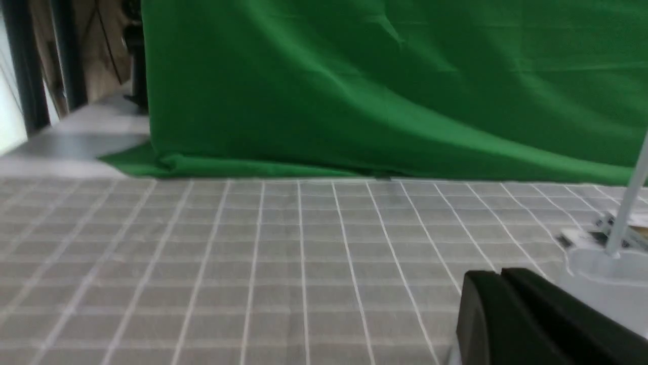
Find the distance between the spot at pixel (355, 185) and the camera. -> 0.606 meters
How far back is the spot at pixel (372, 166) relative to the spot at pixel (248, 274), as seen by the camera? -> 0.194 meters
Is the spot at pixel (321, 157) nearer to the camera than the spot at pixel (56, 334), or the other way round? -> The spot at pixel (56, 334)
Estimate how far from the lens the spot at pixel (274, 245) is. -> 0.474 meters
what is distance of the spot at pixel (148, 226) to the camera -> 0.501 meters
